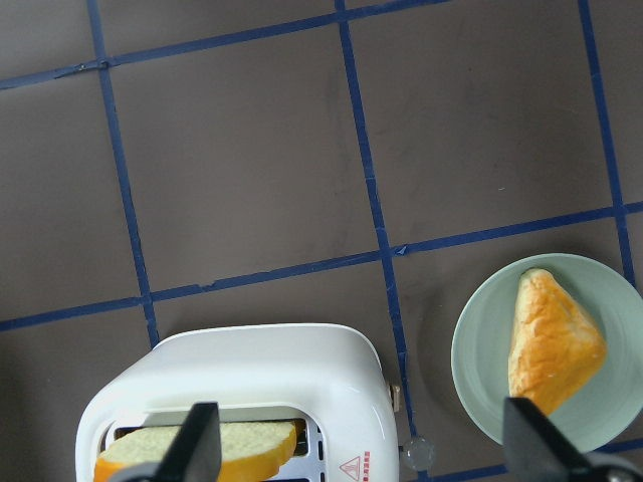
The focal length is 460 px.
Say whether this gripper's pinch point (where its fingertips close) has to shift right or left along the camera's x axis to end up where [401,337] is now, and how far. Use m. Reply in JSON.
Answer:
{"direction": "right", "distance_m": 0.064}

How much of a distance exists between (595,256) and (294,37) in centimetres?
37.3

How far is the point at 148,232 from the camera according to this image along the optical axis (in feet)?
1.543

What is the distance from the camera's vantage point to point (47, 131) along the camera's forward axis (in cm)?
46.6

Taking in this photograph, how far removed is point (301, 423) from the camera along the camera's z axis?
0.320 metres

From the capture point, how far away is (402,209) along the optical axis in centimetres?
46.8

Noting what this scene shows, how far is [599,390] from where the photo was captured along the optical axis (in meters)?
0.463

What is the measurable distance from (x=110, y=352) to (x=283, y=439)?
28.0 cm

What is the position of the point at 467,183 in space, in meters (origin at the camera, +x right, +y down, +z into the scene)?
(0.141, -0.055, 0.466)

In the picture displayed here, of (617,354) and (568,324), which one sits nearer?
(568,324)

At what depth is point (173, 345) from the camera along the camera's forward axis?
1.389ft

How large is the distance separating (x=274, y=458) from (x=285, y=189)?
27.2cm

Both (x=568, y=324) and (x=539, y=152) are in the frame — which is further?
(x=539, y=152)

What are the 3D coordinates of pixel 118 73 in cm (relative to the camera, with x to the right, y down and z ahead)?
(-21.0, -16.5, 46.4)

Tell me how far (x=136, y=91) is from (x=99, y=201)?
0.116m

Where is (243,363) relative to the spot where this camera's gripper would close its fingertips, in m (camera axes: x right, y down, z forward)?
(-0.074, 0.034, 0.189)

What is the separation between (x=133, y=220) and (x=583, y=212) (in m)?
0.454

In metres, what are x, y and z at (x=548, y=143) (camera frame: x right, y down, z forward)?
(0.221, -0.095, 0.464)

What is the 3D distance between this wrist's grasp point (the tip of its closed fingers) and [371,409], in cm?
16.9

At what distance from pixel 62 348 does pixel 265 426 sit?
28.7 cm

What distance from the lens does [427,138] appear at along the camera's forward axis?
464 millimetres

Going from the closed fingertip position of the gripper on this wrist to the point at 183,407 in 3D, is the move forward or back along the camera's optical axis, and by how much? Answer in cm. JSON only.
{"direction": "forward", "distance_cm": 15.5}

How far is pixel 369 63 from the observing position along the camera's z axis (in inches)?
18.20

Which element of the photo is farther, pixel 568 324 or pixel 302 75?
pixel 302 75

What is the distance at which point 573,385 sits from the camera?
17.07 inches
